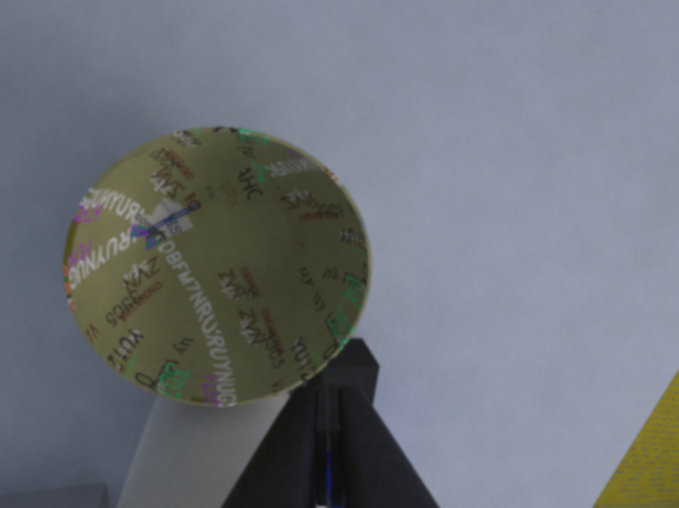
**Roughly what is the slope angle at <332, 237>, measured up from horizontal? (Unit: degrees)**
roughly 62°

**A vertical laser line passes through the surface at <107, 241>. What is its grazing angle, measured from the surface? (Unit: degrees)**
roughly 24°

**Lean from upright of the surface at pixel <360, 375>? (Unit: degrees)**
roughly 90°

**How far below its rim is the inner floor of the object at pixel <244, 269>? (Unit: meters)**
roughly 0.048m

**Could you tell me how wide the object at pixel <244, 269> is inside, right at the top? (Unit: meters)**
roughly 0.105m

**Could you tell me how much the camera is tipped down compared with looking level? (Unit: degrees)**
roughly 66°

